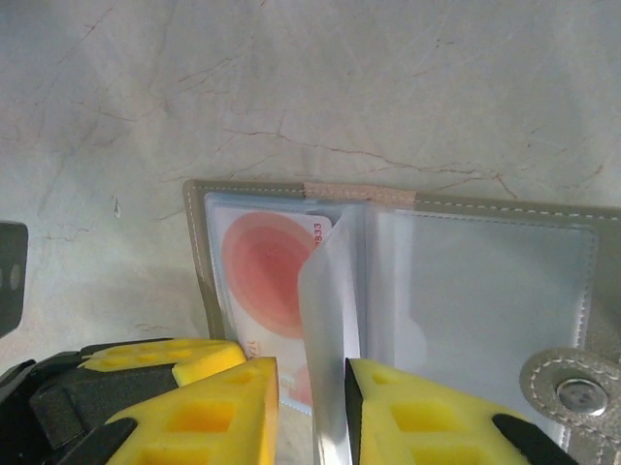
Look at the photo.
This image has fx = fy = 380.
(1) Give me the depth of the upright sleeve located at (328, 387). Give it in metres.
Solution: That's 0.100 metres.
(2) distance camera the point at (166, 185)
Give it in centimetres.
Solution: Roughly 18.6 centimetres.
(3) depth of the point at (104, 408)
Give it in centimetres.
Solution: Depth: 13.3 centimetres.
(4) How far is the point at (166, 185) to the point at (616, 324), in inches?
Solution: approx 7.1 inches
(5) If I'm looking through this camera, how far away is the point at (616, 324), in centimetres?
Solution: Roughly 10.4 centimetres.
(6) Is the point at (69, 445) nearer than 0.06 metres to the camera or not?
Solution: Nope.
